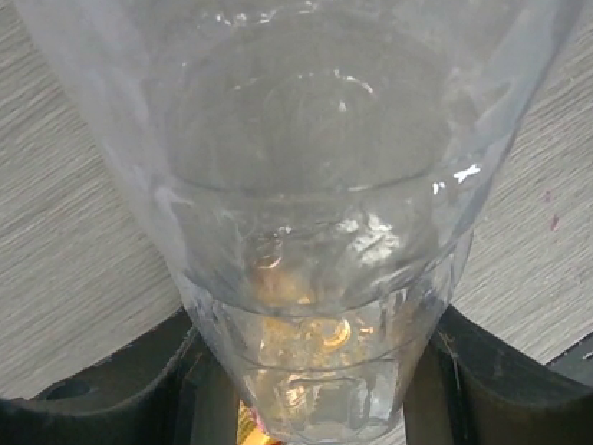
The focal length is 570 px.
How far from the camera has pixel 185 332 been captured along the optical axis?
0.105 m

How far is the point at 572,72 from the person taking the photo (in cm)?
30.8

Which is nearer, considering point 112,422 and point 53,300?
point 112,422

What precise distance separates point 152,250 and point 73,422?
0.844ft

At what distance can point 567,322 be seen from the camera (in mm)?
320

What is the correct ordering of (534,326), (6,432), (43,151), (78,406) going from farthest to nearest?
(534,326) → (43,151) → (78,406) → (6,432)

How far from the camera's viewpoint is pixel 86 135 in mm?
297

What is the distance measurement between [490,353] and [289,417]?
52mm

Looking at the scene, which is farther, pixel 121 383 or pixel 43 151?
pixel 43 151

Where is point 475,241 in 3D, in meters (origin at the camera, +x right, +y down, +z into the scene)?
(0.102, 0.011, 0.313)

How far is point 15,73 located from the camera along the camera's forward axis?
0.292 m

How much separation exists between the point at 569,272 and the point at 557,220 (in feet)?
0.103

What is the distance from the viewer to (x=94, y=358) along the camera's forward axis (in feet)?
1.004

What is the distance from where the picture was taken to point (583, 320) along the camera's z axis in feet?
1.053

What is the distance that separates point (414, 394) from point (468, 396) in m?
0.042

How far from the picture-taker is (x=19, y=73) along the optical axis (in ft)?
0.958

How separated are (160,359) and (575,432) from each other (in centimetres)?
6.5

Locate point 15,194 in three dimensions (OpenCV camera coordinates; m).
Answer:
(-0.144, -0.014, 0.297)

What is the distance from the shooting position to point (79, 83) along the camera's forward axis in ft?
0.982

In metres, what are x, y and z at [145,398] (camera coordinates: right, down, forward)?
(-0.019, 0.022, 0.073)

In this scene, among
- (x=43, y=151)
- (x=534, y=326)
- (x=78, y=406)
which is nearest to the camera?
(x=78, y=406)

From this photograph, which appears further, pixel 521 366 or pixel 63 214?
pixel 63 214
